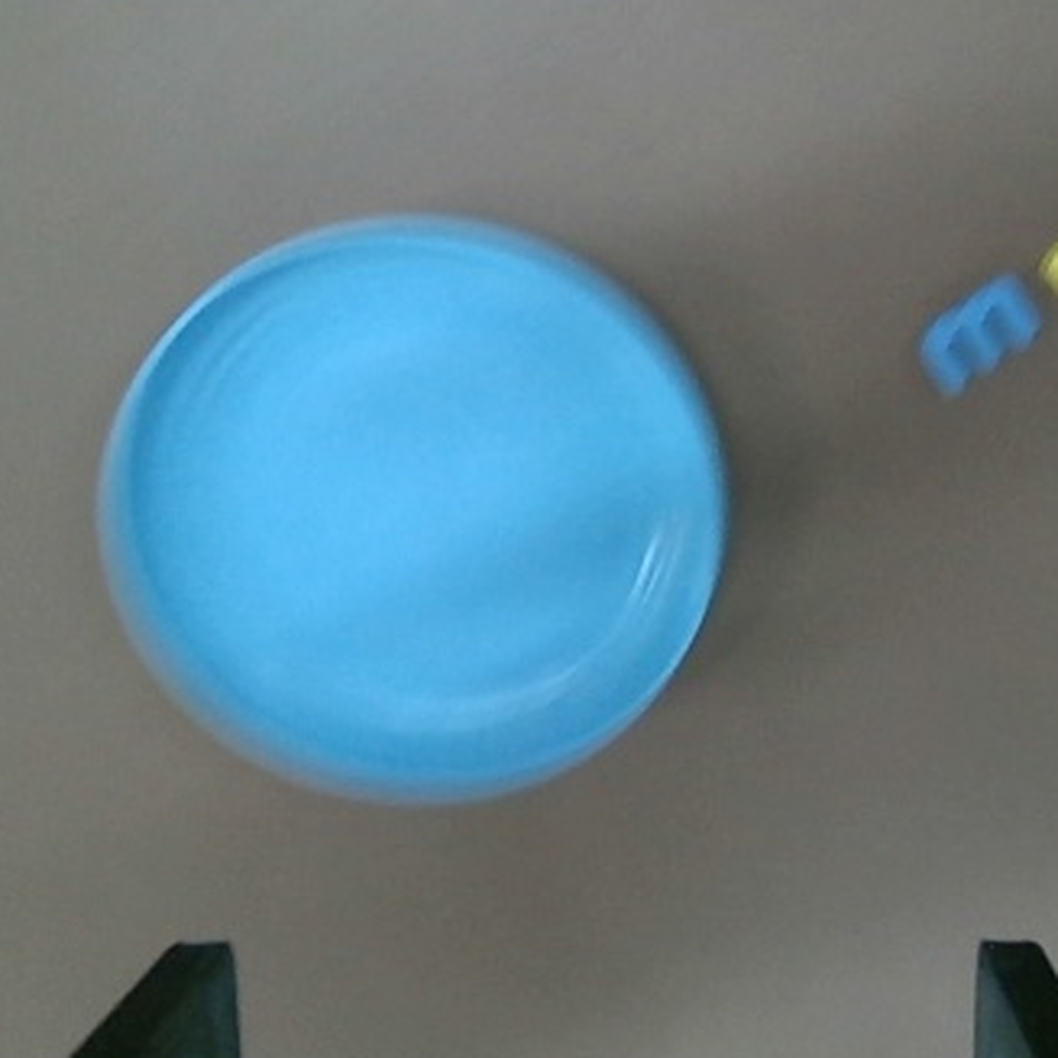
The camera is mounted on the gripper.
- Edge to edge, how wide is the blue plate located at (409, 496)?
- 200 millimeters
